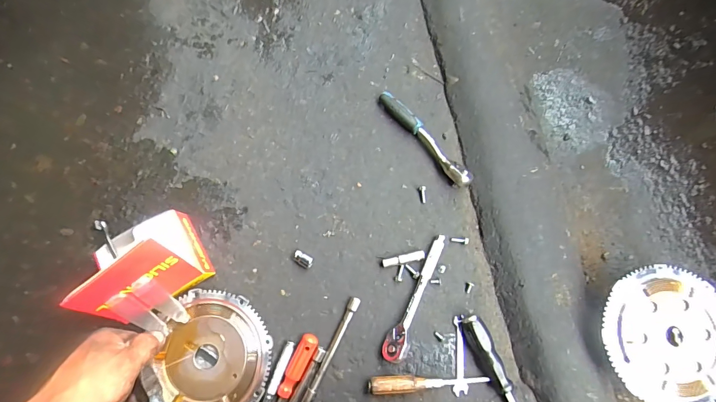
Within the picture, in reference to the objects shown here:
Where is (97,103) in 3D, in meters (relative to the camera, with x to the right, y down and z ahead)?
(-0.442, -0.165, 0.633)

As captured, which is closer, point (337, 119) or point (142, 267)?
point (142, 267)

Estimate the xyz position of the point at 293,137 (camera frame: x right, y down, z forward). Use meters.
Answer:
(-0.109, -0.106, 0.624)

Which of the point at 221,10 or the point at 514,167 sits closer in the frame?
the point at 514,167

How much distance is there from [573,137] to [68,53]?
88.7 cm

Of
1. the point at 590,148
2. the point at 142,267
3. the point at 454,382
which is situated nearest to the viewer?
the point at 142,267

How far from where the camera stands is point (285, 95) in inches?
25.32

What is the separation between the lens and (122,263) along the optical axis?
1.487ft

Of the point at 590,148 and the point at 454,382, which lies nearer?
the point at 454,382

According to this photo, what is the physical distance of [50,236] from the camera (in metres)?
0.586

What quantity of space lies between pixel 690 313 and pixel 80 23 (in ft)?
3.524

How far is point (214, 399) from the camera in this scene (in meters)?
0.518

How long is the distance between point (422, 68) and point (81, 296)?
1.971 feet

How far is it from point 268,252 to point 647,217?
24.34 inches

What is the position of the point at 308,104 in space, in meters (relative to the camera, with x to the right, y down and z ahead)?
(-0.085, -0.166, 0.639)

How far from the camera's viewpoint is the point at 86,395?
31.4 cm

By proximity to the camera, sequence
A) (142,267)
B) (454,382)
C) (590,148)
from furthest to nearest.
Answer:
(590,148) > (454,382) > (142,267)

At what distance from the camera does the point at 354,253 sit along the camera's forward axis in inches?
23.00

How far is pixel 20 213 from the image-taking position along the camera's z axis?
59.6 centimetres

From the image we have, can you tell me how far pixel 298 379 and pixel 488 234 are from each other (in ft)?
1.167

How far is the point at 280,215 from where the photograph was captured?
59.8 cm

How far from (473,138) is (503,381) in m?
0.367

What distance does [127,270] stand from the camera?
0.462m
